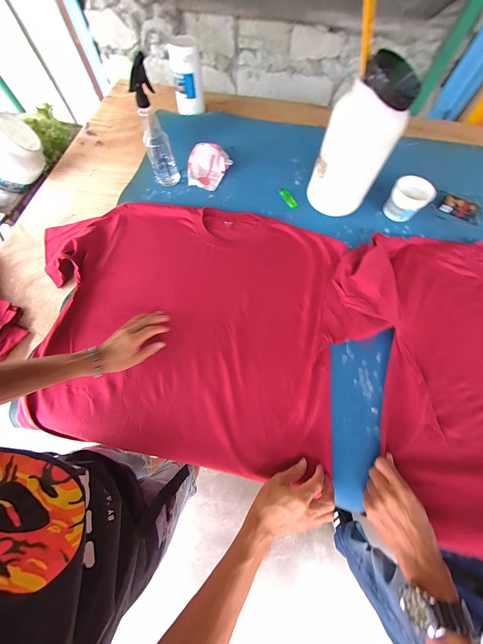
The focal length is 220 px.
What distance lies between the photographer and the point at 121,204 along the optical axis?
61.1cm

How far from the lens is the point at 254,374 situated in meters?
0.458

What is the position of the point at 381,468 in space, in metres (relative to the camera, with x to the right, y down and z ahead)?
(0.238, 0.249, 0.371)

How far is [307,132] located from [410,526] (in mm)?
1035

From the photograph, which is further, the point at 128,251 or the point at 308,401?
the point at 128,251

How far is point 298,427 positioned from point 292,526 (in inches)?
5.60

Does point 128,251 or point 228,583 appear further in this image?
point 128,251

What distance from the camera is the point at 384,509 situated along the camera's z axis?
0.340 metres

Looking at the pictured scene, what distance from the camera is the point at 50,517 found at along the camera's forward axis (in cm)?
22.3

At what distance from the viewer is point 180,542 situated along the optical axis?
1.002m

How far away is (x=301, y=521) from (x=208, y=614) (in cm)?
15.7

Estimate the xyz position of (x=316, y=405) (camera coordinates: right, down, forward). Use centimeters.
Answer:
(15.0, 16.6, 43.4)

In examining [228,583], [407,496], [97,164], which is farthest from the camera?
[97,164]

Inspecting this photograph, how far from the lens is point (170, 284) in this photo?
55.6cm

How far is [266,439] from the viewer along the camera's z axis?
0.415 meters

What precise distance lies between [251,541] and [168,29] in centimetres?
150.5

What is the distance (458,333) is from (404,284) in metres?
0.157

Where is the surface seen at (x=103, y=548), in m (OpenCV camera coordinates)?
(-0.177, 0.290, 0.279)

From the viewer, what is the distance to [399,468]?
402 millimetres

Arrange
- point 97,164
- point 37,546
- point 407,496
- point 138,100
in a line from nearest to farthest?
point 37,546
point 407,496
point 138,100
point 97,164

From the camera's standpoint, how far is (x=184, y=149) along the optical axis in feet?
2.601

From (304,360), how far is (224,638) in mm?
390

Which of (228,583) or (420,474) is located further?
(420,474)
